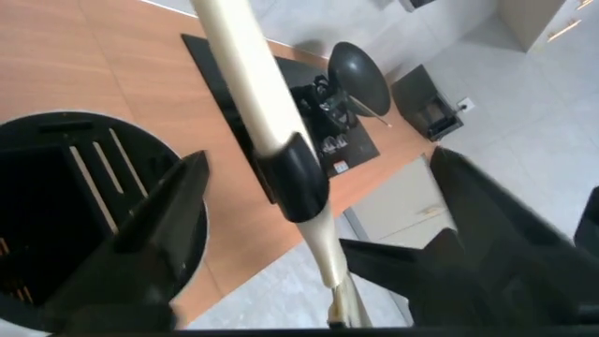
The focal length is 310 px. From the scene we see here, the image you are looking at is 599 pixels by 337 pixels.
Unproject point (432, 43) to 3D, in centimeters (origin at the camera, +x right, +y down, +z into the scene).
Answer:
(71.2, -68.9, 161.8)

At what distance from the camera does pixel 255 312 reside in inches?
56.27

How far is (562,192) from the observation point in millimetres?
1669

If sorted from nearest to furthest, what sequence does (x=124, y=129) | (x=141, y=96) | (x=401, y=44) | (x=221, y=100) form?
(x=124, y=129) → (x=141, y=96) → (x=221, y=100) → (x=401, y=44)

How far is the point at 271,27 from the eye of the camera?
86.6 centimetres

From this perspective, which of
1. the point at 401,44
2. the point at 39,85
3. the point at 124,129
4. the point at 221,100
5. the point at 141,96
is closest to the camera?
the point at 124,129

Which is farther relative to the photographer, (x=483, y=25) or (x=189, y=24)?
(x=483, y=25)

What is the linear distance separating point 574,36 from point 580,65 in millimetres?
150

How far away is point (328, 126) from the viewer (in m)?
0.870

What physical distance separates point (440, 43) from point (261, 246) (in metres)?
1.643

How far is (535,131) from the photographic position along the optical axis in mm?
1677

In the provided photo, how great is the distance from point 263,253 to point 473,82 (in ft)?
5.803

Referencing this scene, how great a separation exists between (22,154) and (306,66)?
908 mm

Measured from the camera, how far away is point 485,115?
69.88 inches

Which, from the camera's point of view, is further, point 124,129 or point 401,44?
point 401,44

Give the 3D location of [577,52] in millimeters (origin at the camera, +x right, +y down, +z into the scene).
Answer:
(1413, -608, 1535)

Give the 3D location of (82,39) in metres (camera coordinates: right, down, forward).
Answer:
(-0.309, -0.190, 0.431)

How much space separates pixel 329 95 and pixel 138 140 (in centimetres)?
67.9

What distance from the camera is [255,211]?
573 millimetres

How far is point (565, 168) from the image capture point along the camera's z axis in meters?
1.642

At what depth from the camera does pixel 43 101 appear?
0.357 meters

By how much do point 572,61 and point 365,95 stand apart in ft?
4.367

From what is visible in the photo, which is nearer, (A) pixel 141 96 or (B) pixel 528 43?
(A) pixel 141 96
